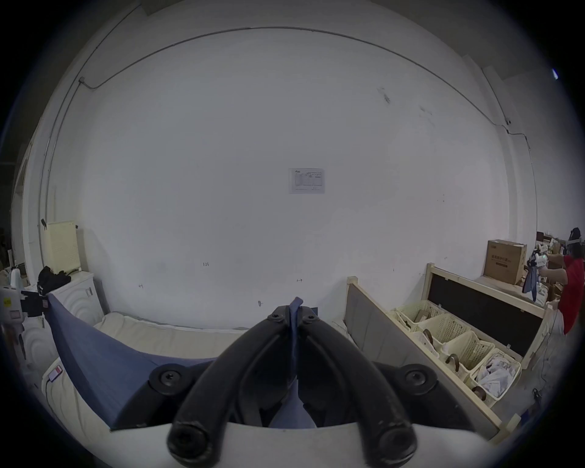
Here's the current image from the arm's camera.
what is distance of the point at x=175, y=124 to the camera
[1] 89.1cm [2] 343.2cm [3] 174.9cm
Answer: [1]
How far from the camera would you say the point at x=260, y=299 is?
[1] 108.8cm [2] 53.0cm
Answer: [1]
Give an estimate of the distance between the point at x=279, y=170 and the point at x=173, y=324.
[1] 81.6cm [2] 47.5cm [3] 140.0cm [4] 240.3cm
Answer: [3]
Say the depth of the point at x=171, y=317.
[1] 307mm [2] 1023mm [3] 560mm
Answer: [2]
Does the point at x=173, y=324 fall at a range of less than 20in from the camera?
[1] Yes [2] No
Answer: [2]
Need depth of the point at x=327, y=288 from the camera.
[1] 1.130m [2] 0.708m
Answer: [1]
